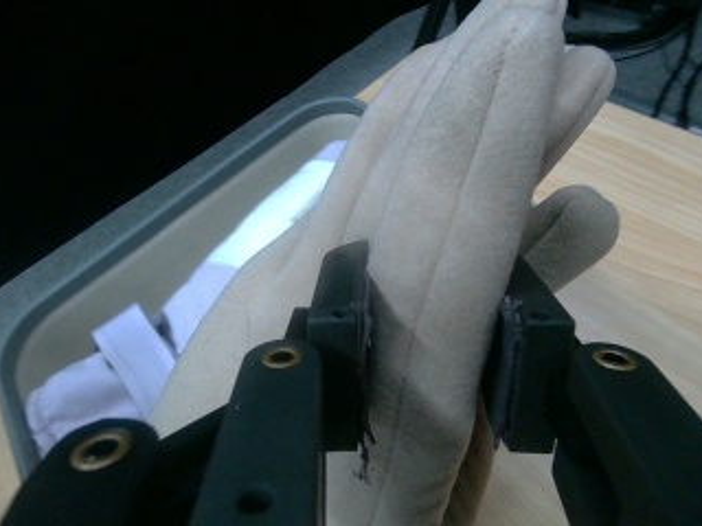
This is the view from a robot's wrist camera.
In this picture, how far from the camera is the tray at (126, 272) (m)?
Around 0.312 meters.

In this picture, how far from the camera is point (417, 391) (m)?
Around 0.088 meters.

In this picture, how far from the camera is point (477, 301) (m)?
Around 0.084 meters.

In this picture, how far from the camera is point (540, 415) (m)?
Around 0.077 meters.

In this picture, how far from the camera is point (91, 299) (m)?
Around 0.306 meters.

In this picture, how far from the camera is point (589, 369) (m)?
Around 0.067 meters.

